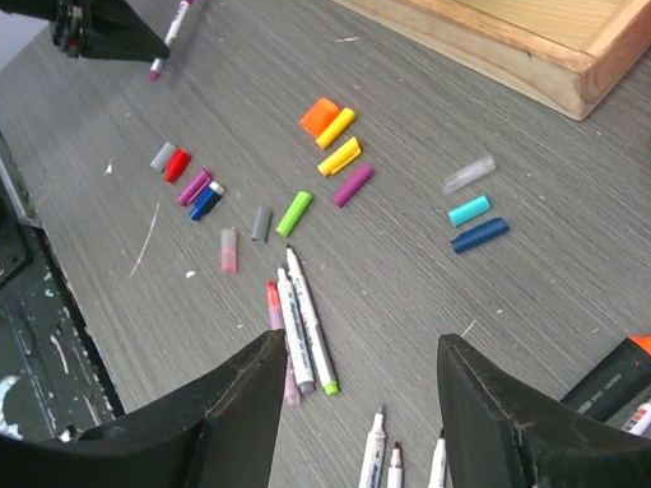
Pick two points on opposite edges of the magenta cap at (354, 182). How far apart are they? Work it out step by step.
Physical span ≈ 4.2 cm
Edges: (335, 203), (370, 166)
Span in pixels = sqrt((370 - 335)^2 + (203 - 166)^2) = 51 px
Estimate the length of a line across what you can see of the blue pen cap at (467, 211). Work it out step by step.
Physical span ≈ 3.1 cm
Edges: (451, 220), (488, 201)
Span in pixels = sqrt((488 - 451)^2 + (220 - 201)^2) = 42 px
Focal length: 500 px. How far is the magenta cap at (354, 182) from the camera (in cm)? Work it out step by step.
Depth = focal length * physical span / span in pixels = 500 * 4.2 / 51 = 41.2 cm
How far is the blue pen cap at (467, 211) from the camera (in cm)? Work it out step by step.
Depth = focal length * physical span / span in pixels = 500 * 3.1 / 42 = 36.9 cm
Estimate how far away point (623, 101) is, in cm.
36.7
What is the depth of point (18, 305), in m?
0.52
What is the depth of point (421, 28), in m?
0.43
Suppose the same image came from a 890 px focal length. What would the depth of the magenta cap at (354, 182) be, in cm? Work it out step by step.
Depth = focal length * physical span / span in pixels = 890 * 4.2 / 51 = 73.3 cm
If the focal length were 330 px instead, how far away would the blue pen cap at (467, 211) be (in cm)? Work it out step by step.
Depth = focal length * physical span / span in pixels = 330 * 3.1 / 42 = 24.4 cm
